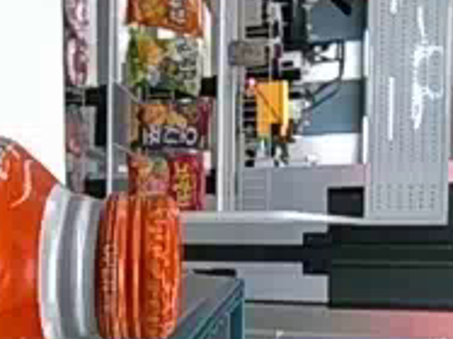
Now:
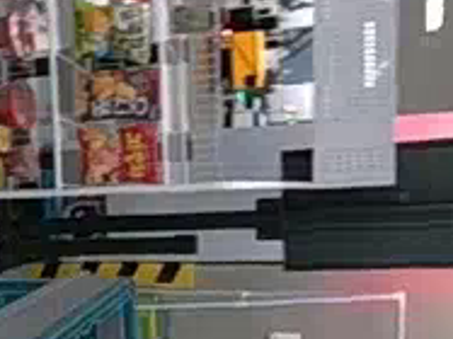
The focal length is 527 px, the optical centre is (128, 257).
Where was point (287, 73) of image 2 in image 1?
[306, 124]
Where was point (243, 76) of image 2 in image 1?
[268, 123]
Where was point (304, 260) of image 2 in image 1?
[349, 297]
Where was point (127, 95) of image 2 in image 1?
[177, 124]
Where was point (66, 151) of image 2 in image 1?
[116, 176]
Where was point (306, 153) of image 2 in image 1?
[357, 190]
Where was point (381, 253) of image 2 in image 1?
[431, 293]
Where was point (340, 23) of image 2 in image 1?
[395, 62]
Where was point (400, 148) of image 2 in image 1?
out of view
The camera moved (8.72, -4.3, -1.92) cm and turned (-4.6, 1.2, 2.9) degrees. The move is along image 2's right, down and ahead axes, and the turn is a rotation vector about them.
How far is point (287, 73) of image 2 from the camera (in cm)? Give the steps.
Same point in image 1: (306, 124)
Lens distortion: small
Corrected for the turn = (306, 124) rotated by (4.6, -1.2, -2.9) degrees = (290, 70)
Parallax in x = 290 − 287 = 3 px, too small to triangulate
Depth by eye ≈ 742.4 cm
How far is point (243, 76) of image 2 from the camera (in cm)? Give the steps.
Same point in image 1: (268, 123)
Lens distortion: small
Corrected for the turn = (268, 123) rotated by (4.6, -1.2, -2.9) degrees = (251, 71)
Parallax in x = 251 − 243 = 8 px, too small to triangulate
Depth by eye ≈ 710.2 cm
